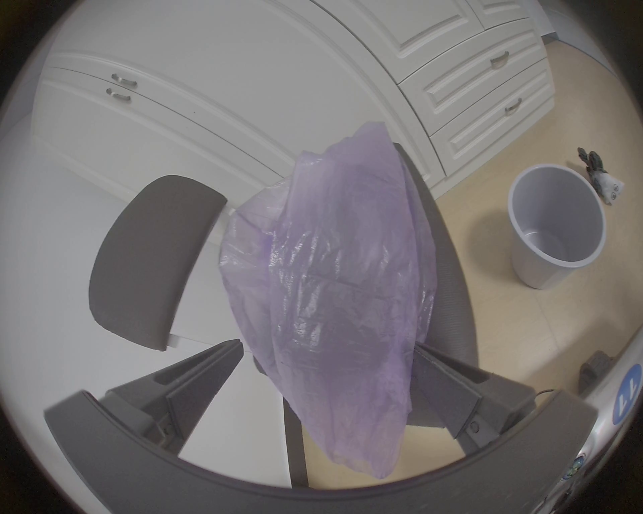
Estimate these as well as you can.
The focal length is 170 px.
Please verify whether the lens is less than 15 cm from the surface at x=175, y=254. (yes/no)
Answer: no
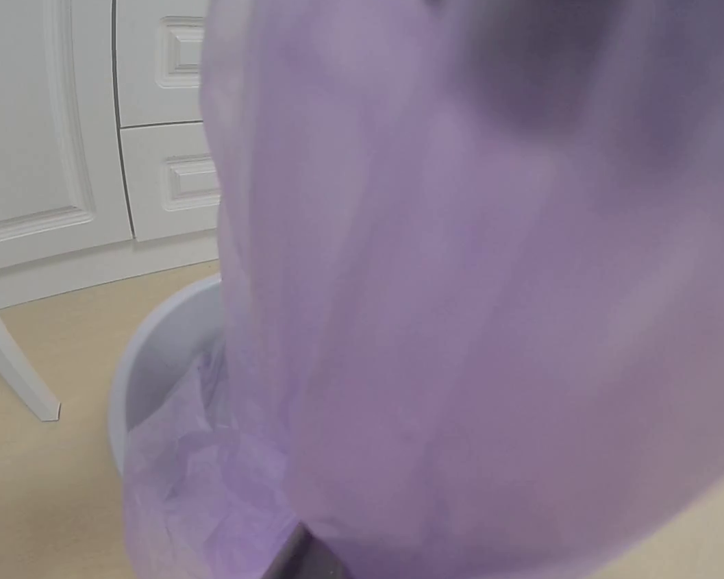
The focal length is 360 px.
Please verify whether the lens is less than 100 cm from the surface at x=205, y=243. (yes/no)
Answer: yes
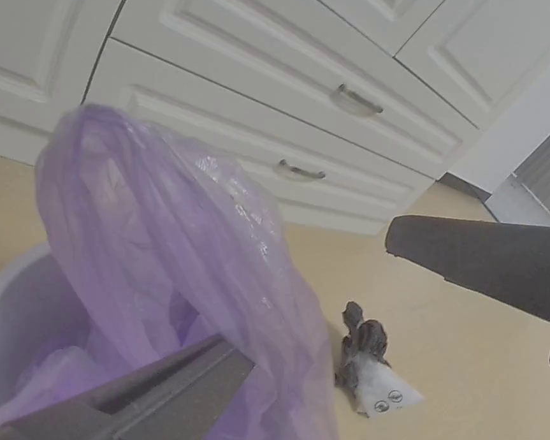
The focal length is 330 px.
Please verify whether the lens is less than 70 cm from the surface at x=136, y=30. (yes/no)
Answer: yes
